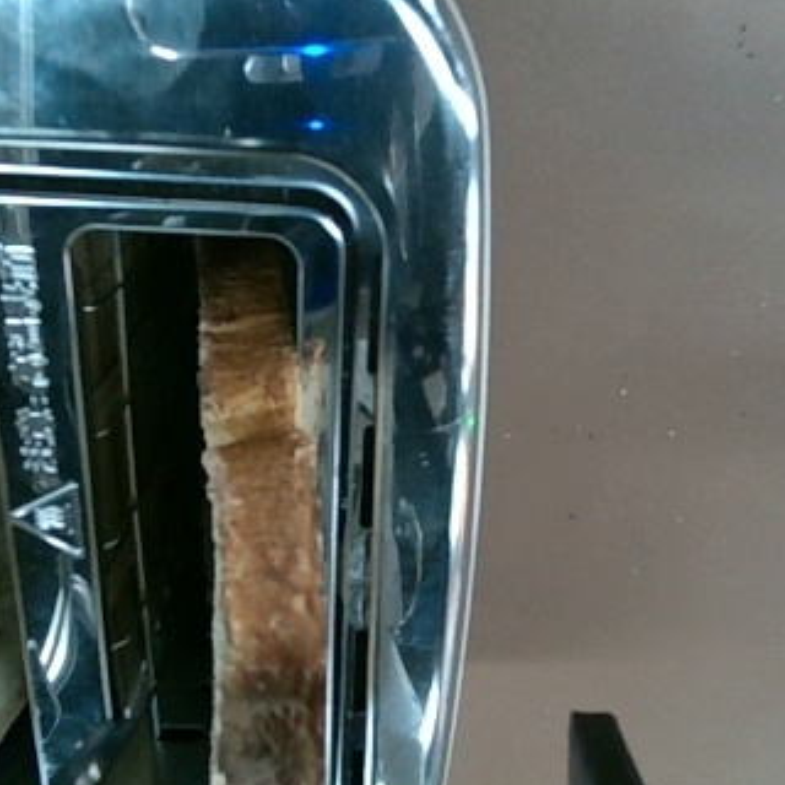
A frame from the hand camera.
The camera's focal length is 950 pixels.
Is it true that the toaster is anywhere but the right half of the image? yes
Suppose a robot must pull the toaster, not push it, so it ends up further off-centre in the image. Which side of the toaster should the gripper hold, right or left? left
